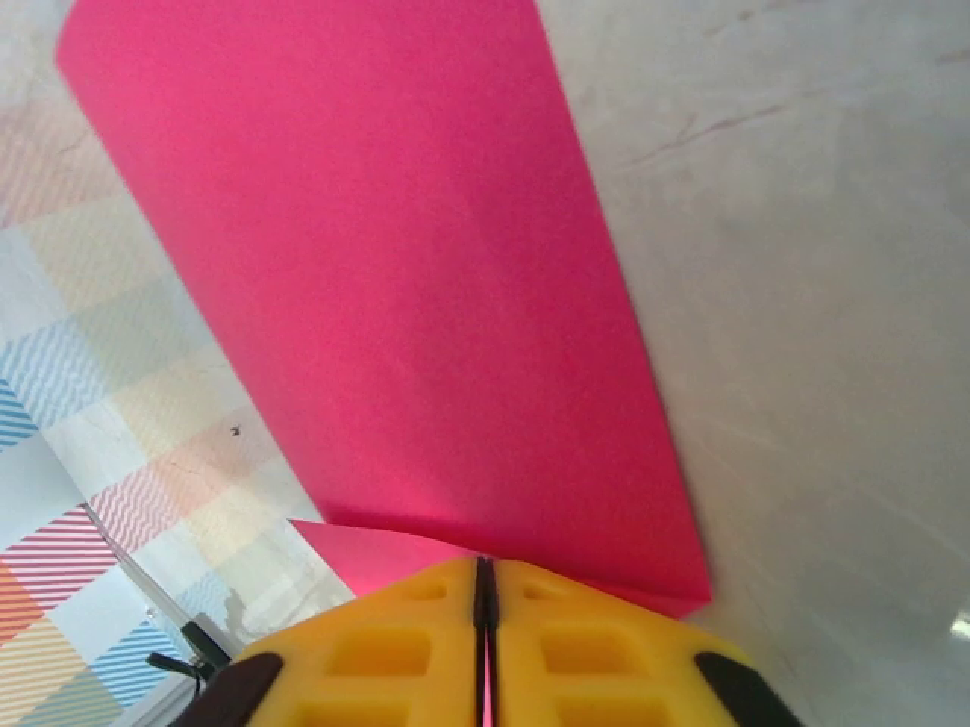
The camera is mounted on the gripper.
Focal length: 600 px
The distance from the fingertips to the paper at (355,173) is 6.4 cm.
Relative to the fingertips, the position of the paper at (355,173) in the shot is higher.
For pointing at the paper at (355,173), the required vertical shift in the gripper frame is up.
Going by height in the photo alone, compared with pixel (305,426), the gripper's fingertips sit lower.
